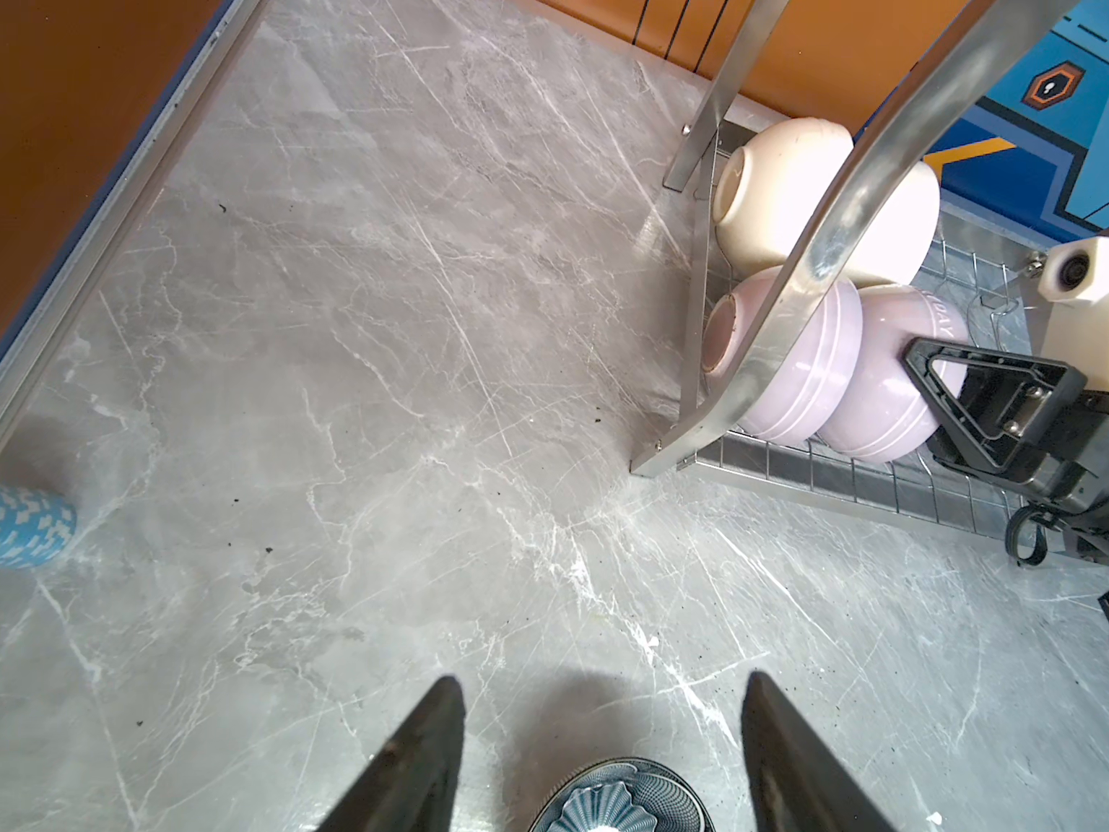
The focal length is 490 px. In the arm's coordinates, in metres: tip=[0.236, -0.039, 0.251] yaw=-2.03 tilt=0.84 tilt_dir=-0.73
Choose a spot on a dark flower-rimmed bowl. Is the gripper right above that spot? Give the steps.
Dark flower-rimmed bowl: pixel (620, 819)
Where the gripper would land: (499, 636)
Gap right in the image: about 0.076 m
Gap up in the image: about -0.094 m
Image right, in the arm's axes = (cos(yaw), sin(yaw)) = (cos(-2.03), sin(-2.03)) = (-0.443, -0.896)
Image up, in the arm's axes = (-sin(yaw), cos(yaw)) = (0.896, -0.443)
Move = gap right * image right + gap up * image up = 0.076 * (-0.443, -0.896) + (-0.094) * (0.896, -0.443) = (-0.118, -0.026) m
Goal = tip + move = (0.236, -0.039) + (-0.118, -0.026) = (0.118, -0.065) m
Distance to move = sqrt((-0.118)^2 + (-0.026)^2) = 0.121 m
Lined up (within 0.02 m)? 0.121 >= 0.02, so no
